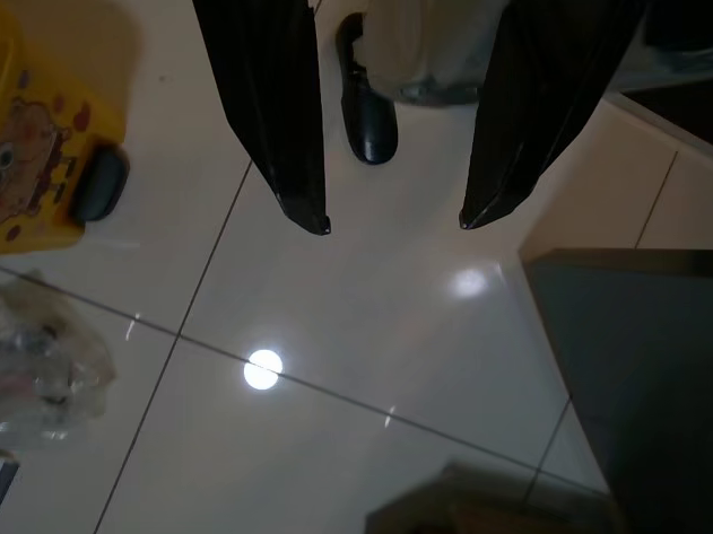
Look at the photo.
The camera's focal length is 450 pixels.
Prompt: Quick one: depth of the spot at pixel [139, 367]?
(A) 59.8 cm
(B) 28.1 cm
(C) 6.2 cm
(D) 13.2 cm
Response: (A) 59.8 cm

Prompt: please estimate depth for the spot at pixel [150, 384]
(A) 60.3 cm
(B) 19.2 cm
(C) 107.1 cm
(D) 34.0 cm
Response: (A) 60.3 cm

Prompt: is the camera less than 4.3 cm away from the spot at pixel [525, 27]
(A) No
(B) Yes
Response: (A) No

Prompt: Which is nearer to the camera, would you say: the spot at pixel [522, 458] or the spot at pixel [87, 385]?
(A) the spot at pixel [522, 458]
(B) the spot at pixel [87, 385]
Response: (B) the spot at pixel [87, 385]

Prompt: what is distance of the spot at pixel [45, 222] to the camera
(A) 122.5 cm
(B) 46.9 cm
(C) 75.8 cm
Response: (B) 46.9 cm

